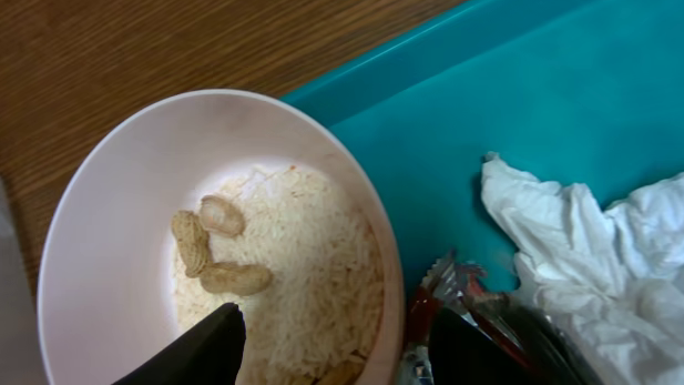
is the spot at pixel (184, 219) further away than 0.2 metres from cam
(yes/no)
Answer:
no
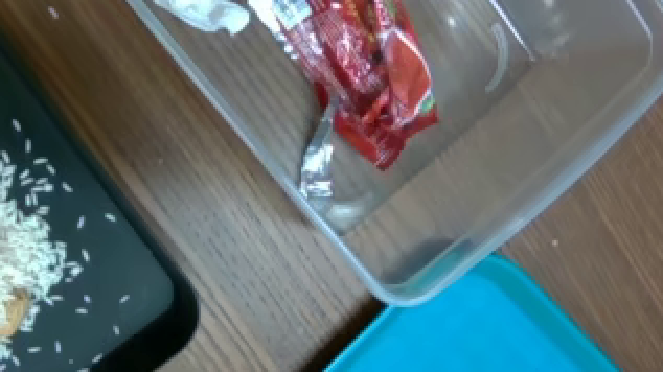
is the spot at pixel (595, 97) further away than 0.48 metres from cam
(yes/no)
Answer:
no
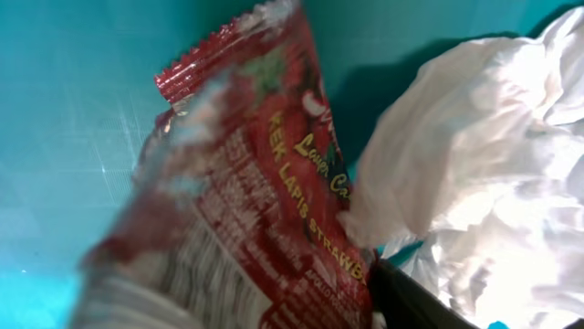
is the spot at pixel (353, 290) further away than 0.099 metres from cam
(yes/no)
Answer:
no
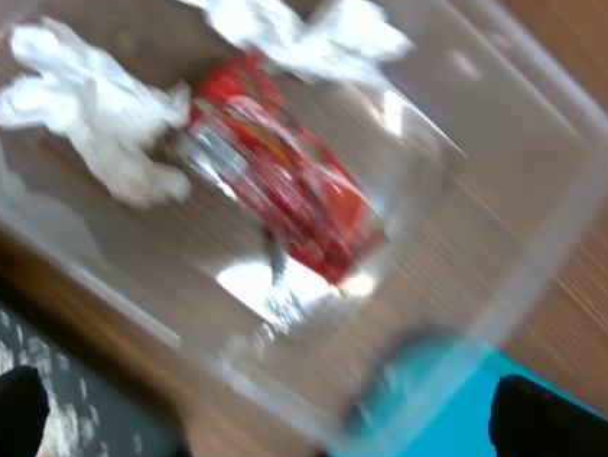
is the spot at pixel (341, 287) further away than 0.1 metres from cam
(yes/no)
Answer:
yes
